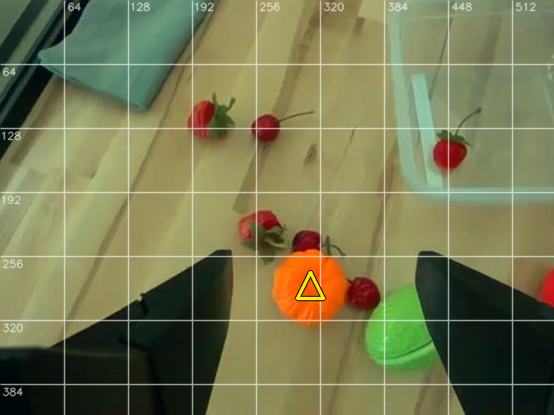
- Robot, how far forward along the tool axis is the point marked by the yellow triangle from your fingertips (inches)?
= 5.4
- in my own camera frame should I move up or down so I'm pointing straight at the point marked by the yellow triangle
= down
